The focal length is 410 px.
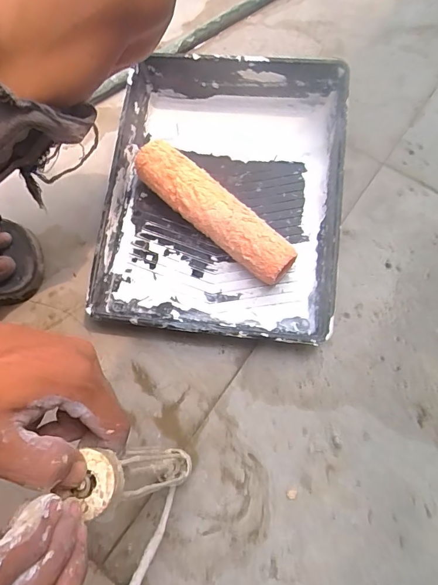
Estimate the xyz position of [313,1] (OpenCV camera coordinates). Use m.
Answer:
(0.156, -0.479, 0.672)

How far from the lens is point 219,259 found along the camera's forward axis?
1.648ft

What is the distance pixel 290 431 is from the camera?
452 mm

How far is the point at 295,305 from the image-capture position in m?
0.479

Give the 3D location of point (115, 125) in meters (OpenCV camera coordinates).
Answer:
(-0.152, -0.246, 0.600)

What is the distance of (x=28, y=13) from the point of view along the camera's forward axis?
10.27 inches

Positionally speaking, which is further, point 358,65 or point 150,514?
point 358,65

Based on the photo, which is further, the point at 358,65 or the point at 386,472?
the point at 358,65

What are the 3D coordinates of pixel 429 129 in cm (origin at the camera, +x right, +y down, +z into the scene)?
(29.9, -23.1, 58.0)

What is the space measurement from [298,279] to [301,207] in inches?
3.89

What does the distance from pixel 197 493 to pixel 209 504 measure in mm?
17

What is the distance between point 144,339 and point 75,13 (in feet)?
1.091

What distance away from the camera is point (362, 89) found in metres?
0.620

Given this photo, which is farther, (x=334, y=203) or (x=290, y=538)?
(x=334, y=203)

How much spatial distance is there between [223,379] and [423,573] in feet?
0.890

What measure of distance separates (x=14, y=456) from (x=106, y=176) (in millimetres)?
459

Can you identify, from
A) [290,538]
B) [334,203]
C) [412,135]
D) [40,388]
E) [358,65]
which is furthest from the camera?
[358,65]

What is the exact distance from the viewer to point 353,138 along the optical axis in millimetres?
590

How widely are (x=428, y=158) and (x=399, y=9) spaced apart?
0.307m

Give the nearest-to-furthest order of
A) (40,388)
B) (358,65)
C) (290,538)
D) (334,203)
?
(40,388), (290,538), (334,203), (358,65)

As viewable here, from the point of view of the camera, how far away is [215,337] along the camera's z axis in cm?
49.6

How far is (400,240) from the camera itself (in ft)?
1.712

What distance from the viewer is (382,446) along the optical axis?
1.456 feet
